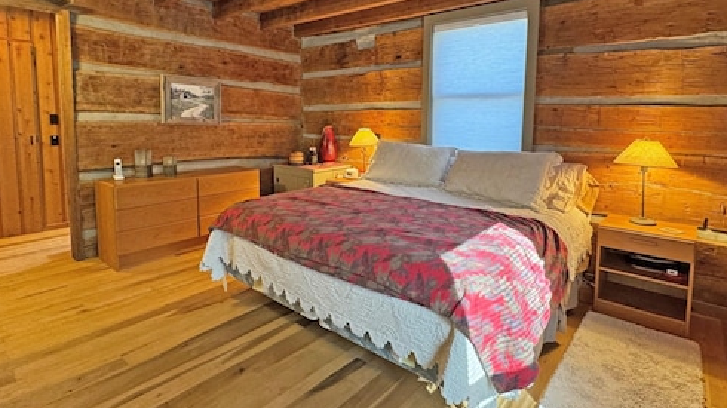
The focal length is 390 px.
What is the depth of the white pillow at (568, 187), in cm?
269.9
